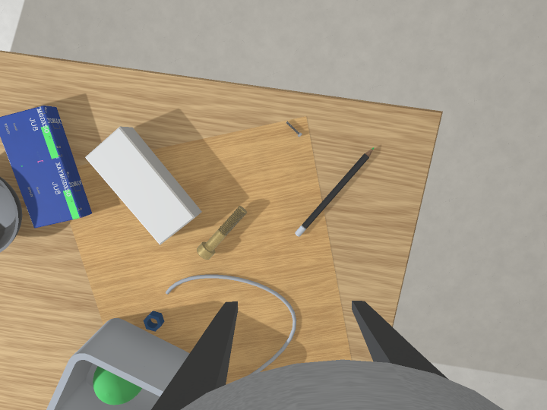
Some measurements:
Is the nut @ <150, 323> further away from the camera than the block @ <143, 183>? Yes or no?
yes
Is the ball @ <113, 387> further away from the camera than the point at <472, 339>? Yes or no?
no
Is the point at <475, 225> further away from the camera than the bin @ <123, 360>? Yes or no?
yes
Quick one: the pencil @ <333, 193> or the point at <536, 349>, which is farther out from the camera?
the point at <536, 349>
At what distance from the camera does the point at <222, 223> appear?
38.2cm
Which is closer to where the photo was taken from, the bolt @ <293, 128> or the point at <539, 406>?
the bolt @ <293, 128>
